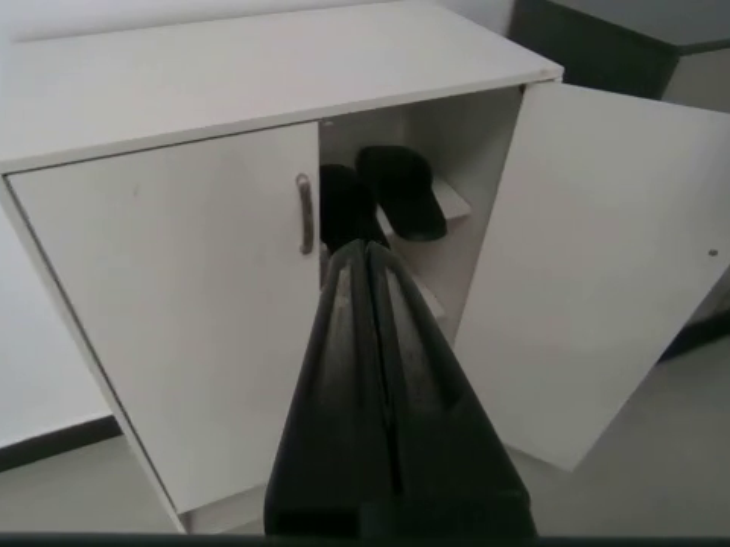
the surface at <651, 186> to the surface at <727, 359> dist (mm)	994
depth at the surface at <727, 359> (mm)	1263
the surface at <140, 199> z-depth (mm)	381
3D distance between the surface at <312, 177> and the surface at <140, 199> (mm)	148
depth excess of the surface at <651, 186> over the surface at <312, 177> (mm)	73
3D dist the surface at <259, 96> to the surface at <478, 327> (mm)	469
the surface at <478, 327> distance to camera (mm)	735
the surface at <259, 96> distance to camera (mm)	410
